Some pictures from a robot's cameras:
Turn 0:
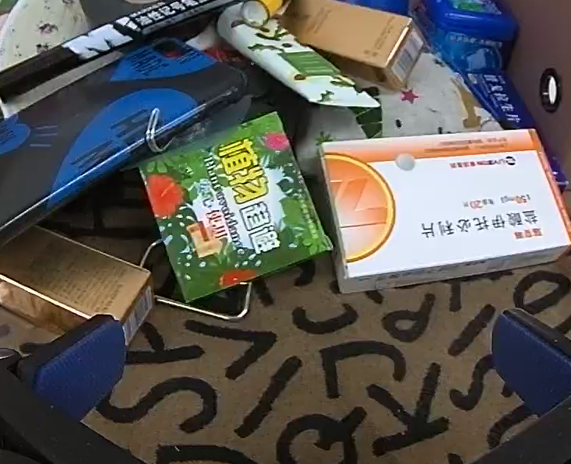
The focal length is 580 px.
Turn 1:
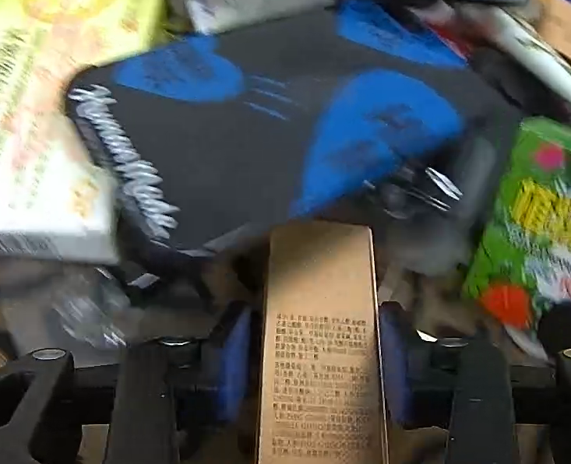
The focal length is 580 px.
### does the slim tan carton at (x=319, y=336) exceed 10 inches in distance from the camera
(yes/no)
no

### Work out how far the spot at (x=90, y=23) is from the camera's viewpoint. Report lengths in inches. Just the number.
7.1

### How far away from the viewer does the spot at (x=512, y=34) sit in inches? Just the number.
8.7

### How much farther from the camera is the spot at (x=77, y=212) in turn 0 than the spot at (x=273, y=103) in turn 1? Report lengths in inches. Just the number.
4.4

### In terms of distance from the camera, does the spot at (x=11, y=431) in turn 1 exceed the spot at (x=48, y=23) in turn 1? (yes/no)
no

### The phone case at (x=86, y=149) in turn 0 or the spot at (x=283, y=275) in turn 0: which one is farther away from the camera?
spot at (x=283, y=275) in turn 0

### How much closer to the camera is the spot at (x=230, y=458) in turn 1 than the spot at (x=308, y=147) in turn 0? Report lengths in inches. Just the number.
5.6

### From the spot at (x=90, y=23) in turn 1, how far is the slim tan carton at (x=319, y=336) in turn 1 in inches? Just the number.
5.0

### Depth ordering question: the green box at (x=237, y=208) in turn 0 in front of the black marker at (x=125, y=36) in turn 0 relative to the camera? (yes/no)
yes

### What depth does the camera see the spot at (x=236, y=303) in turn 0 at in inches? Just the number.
9.6

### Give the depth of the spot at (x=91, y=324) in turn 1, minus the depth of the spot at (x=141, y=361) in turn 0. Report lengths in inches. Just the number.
-2.5

